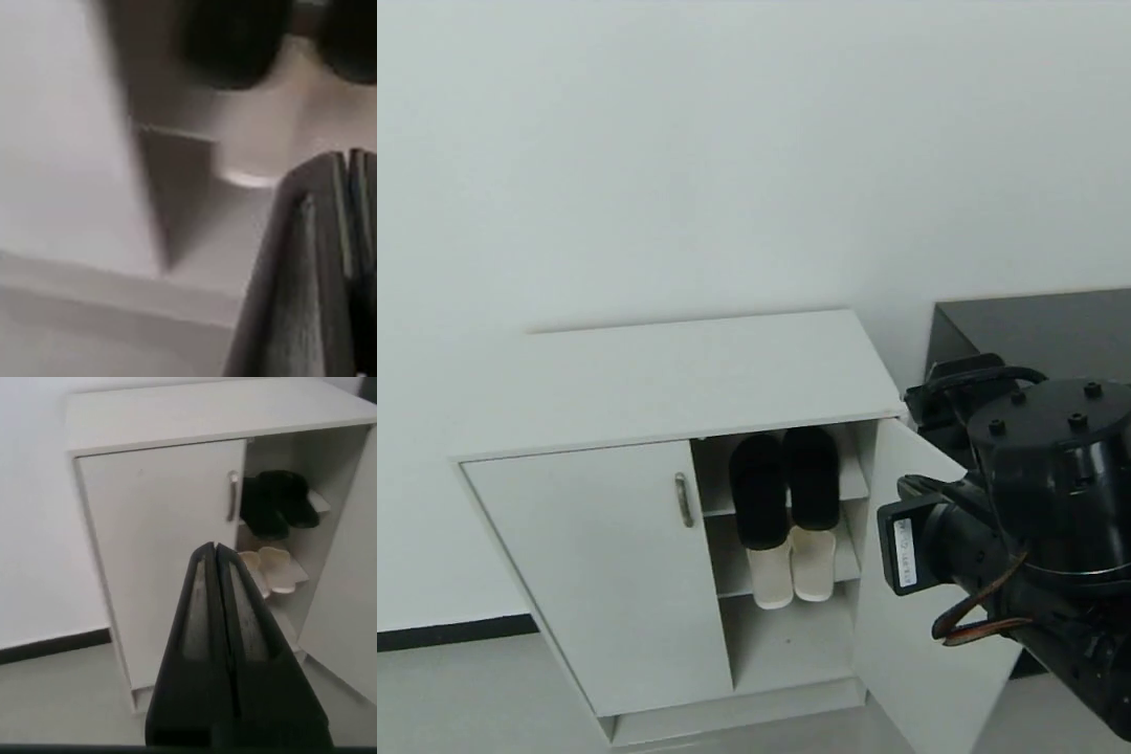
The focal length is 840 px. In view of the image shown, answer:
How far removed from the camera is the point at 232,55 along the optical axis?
622 millimetres

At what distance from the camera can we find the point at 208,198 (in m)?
1.045

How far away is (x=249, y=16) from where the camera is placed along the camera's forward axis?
2.018 feet

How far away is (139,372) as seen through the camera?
3.559 feet

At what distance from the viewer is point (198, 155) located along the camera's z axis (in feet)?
3.488

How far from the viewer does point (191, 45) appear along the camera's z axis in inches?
24.42
